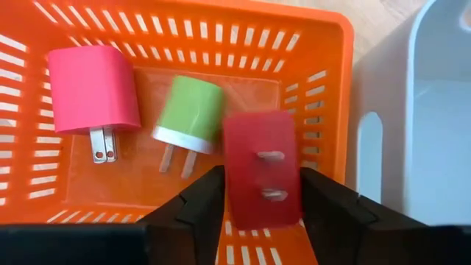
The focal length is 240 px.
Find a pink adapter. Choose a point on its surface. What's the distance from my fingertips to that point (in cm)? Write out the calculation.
Where the fingertips would meet: at (260, 174), depth ≈ 10.9 cm
Pink adapter: at (93, 93), depth ≈ 10.7 cm
Forward = object depth - fingertip depth = 10.7 - 10.9 = -0.2 cm
Right of the fingertips ≈ -7.6 cm
Down from the fingertips ≈ -3.7 cm
Distance = √(forward² + right² + down²) = √((-0.2)² + (-7.6)² + (-3.7)²) = 8.5 cm
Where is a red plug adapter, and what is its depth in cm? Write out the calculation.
Position in the image: (262, 177)
Edges: (258, 113), (266, 227)
Size in the image = √((266 - 258)² + (227 - 113)²) = 114 px
True size ≈ 4.4 cm
Distance from the camera = focal length × true size / size in the image = 240 × 4.4 / 114 = 9.3 cm
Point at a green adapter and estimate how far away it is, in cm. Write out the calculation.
Position in the image: (190, 114)
Edges: (158, 119), (217, 135)
Size in the image = √((217 - 158)² + (135 - 119)²) = 61 px
True size ≈ 3.0 cm
Distance from the camera = focal length × true size / size in the image = 240 × 3.0 / 61 = 11.8 cm
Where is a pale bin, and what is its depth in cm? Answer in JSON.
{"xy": [434, 110], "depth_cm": 16.1}
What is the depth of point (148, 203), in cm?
14.1
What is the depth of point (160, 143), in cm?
14.3
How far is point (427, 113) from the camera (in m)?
0.160
